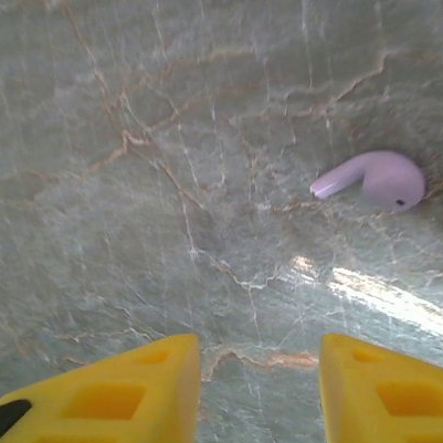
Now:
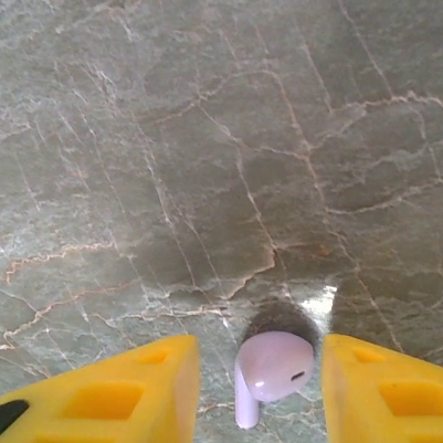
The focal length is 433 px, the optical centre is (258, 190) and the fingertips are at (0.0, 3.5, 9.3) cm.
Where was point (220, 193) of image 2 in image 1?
[352, 3]
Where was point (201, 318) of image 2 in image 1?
[308, 119]
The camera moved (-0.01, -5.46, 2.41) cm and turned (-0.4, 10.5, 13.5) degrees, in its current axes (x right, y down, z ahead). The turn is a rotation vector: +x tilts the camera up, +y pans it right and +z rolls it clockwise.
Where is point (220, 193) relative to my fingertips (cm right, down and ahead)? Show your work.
Match in image 1: (352, 3)
Lens distortion: small
With the camera's turn undone = (352, 3) rotated by (0.4, -10.5, -13.5) degrees = (226, -5)
Parallax in y = -5 - 193 = -198 px
Pixels from centre = -5 - 190 = -195 px
Depth = (focal length * move down - pixels from centre * move ahead) / parallax = (433 * (-5.46) - (-195) * 2.41) / (-198) = (-2364.18 - (-469.95)) / (-198) = -1894.23 / (-198) = 9.6 cm
Right of the camera = (x - centre x) * depth / focal length = (220 - 258) * 9.6 / 433 = -0.8 cm
Down from the camera = (y - centre y) * depth / focal length = (193 - 190) * 9.6 / 433 = 0.1 cm
From the fingertips = (right, down, depth) - fingertips = (-0.8, 0.1, 9.6) - (0.0, 3.5, 9.3) = (-0.8, -3.4, 0.3) cm
If I closed now, would that point be between the fingertips? no
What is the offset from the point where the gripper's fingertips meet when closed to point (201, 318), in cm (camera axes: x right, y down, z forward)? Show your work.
Match in image 1: (308, 119)
Lens distortion: small
With the camera's turn undone = (308, 119) rotated by (0.4, -10.5, -13.5) degrees = (211, 116)
Parallax in y = 116 - 318 = -202 px
Pixels from centre = 116 - 190 = -74 px
Depth = (focal length * move down - pixels from centre * move ahead) / parallax = (433 * (-5.46) - (-74) * 2.41) / (-202) = (-2364.18 - (-178.34)) / (-202) = -2185.84 / (-202) = 10.8 cm
Right of the camera = (x - centre x) * depth / focal length = (201 - 258) * 10.8 / 433 = -1.4 cm
Down from the camera = (y - centre y) * depth / focal length = (318 - 190) * 10.8 / 433 = 3.2 cm
From the fingertips = (right, down, depth) - fingertips = (-1.4, 3.2, 10.8) - (0.0, 3.5, 9.3) = (-1.4, -0.3, 1.5) cm
If I closed now, would that point be between the fingertips? maybe
